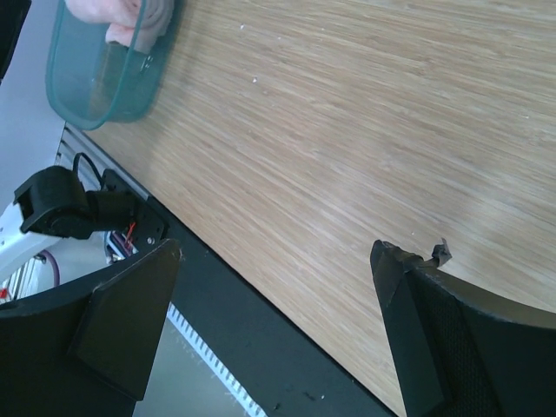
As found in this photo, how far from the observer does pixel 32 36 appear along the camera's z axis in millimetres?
595

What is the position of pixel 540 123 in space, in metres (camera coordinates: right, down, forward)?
(0.190, -0.061, 0.244)

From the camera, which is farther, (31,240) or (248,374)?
(31,240)

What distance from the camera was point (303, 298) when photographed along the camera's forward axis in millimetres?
358

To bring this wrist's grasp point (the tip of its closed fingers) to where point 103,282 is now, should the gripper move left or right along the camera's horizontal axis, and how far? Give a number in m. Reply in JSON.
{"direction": "left", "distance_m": 0.046}

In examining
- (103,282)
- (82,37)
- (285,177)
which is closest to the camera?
(103,282)

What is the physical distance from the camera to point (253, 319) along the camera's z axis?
0.39 meters

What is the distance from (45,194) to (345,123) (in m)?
0.38

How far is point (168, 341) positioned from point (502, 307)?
487 millimetres

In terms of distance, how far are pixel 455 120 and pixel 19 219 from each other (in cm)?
50.6

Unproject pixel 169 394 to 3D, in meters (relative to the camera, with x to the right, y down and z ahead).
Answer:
(-0.156, 0.265, 0.479)

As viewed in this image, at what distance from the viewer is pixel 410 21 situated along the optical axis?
301 millimetres

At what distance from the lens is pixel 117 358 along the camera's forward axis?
0.10 metres

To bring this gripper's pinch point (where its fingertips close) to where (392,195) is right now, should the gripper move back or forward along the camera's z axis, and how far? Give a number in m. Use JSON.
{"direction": "forward", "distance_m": 0.157}

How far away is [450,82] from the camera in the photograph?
28.0 cm

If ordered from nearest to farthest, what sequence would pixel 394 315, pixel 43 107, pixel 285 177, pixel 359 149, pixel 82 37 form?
pixel 394 315
pixel 359 149
pixel 285 177
pixel 82 37
pixel 43 107

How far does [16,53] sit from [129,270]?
0.70 metres

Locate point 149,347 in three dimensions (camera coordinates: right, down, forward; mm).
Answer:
(-46, 49, 120)

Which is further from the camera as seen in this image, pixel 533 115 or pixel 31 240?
pixel 31 240

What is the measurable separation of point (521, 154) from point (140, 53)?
0.48 m

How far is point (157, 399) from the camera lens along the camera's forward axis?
0.50m

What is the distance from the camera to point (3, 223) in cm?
43.7

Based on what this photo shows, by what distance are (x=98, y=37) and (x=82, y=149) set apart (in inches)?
8.21

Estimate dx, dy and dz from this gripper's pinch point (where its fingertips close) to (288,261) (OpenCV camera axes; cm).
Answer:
(1.3, 4.0, 22.1)

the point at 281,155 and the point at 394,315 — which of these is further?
the point at 281,155

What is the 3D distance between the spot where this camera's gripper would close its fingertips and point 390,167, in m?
0.20

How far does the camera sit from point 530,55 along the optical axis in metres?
0.25
